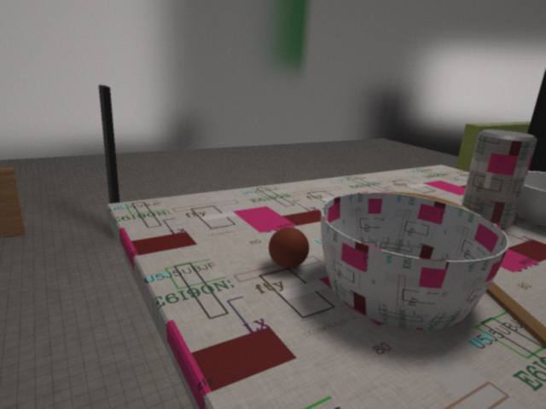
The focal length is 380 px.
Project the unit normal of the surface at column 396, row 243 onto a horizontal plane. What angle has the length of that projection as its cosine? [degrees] 17 deg
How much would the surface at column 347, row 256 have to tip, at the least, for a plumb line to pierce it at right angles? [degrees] 83 deg
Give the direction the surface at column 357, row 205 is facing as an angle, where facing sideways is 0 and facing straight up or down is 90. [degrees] 6 deg
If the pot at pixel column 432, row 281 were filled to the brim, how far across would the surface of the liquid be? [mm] 148 mm
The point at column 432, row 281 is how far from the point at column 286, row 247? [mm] 132 mm
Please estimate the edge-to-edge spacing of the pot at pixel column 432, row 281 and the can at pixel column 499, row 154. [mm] 152 mm
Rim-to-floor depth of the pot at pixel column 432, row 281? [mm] 63 mm
